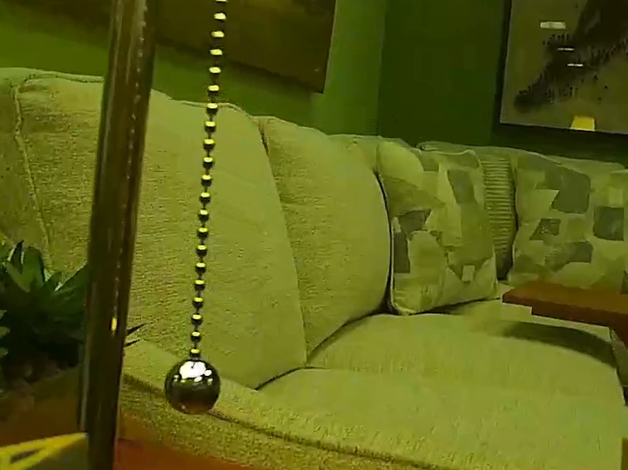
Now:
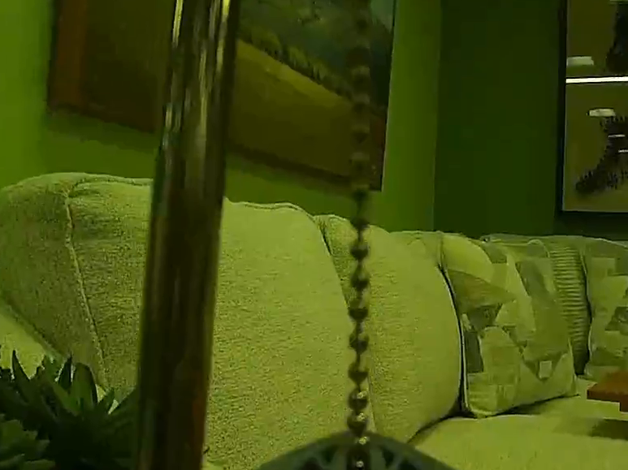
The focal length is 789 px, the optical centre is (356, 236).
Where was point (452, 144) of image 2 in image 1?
[399, 49]
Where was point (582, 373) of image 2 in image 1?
[504, 279]
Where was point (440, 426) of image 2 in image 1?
[365, 321]
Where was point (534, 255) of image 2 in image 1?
[467, 165]
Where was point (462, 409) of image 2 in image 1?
[387, 306]
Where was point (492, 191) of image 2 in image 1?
[435, 99]
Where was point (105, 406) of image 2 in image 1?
[52, 284]
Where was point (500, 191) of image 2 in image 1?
[442, 100]
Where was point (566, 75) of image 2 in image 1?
out of view
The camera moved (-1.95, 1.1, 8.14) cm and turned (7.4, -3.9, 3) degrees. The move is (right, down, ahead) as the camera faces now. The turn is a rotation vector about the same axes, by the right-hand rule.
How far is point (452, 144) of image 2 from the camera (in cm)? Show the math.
In image 1: (399, 49)
Lens distortion: small
With the camera's turn undone = (399, 49) rotated by (-7.4, 3.9, -3) degrees = (445, 150)
Disparity in x = 445 - 452 = -7 px, too small to triangulate
Depth by eye ≈ 305.5 cm
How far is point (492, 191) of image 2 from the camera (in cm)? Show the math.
In image 1: (435, 99)
Lens distortion: small
With the camera's turn undone = (435, 99) rotated by (-7.4, 3.9, -3) degrees = (484, 196)
Disparity in x = 484 - 492 = -8 px, too small to triangulate
Depth by eye ≈ 298.8 cm
